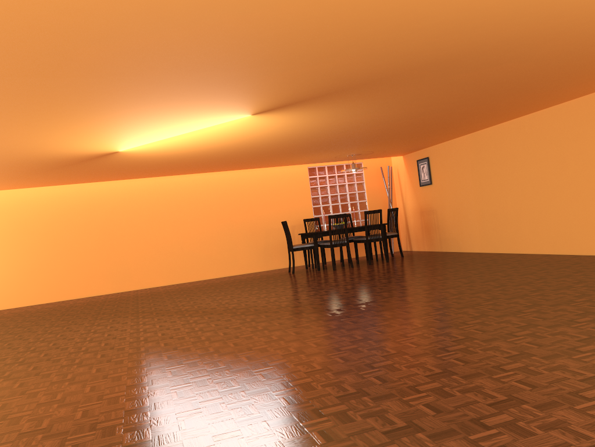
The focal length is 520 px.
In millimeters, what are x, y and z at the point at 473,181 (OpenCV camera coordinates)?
(2540, -598, 7422)

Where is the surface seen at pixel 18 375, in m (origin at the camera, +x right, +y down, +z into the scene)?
(-1.75, 0.95, 3.22)

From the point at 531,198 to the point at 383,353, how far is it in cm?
454

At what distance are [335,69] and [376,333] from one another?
1.73 meters

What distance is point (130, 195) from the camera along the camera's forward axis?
8.24 metres

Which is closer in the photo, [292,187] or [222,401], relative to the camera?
[222,401]

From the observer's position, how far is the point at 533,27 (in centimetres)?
306

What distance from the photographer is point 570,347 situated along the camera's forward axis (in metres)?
2.42

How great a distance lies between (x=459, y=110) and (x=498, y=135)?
1.68 meters

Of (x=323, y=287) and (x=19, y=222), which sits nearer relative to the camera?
(x=323, y=287)

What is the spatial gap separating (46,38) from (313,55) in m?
1.44

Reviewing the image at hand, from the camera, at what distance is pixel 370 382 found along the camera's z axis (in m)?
2.27

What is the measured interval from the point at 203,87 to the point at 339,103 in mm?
1401

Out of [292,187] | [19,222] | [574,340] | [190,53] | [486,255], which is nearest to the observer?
[574,340]

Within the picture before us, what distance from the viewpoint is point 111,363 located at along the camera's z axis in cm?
324

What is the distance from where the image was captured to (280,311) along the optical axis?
4.43 m

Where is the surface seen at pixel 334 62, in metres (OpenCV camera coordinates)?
(0.23, -1.02, 3.26)

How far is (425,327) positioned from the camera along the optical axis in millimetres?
3184

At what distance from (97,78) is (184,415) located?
78.4 inches

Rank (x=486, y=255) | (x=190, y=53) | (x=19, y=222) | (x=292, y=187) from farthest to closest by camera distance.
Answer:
(x=292, y=187) > (x=19, y=222) > (x=486, y=255) > (x=190, y=53)

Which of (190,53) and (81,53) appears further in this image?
(190,53)

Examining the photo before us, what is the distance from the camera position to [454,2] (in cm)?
253

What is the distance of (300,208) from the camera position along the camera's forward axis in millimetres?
9082
